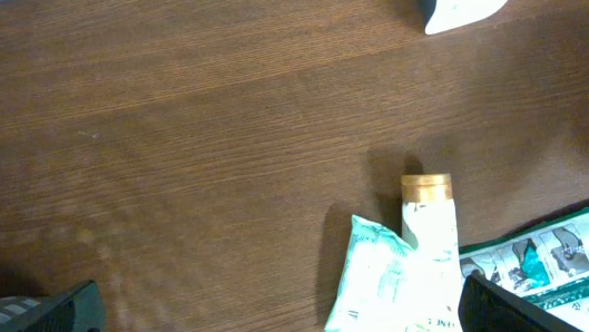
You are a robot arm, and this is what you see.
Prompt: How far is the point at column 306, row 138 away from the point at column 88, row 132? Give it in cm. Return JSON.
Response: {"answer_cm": 23.9}

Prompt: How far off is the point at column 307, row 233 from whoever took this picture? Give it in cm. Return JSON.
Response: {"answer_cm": 39.2}

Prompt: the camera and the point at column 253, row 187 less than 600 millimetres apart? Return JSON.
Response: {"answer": true}

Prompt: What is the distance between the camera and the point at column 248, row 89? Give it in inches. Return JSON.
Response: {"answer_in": 15.7}

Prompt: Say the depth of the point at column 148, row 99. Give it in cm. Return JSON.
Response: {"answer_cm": 39.3}

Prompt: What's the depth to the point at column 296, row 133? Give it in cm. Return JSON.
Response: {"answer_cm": 39.9}

